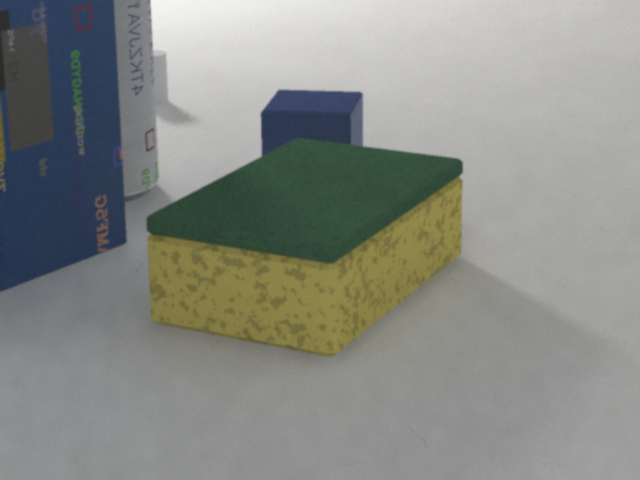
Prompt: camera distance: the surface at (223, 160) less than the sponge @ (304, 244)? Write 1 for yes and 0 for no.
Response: 0

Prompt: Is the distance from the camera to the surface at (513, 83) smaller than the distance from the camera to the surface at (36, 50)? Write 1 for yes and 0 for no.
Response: 0

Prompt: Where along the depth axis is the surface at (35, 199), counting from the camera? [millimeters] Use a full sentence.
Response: The surface at (35, 199) appears at a camera distance of 571 millimetres.

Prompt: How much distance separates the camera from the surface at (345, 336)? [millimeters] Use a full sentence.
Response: Relative to the camera, the surface at (345, 336) sits at a depth of 511 millimetres.

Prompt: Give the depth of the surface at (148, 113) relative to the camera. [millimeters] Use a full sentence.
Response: Relative to the camera, the surface at (148, 113) sits at a depth of 661 millimetres.

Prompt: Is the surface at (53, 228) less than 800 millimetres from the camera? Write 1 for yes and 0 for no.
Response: 1

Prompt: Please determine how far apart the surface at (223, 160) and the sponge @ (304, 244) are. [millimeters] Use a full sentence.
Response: In the real scene, the surface at (223, 160) and the sponge @ (304, 244) are separated by 231 millimetres, point to point.

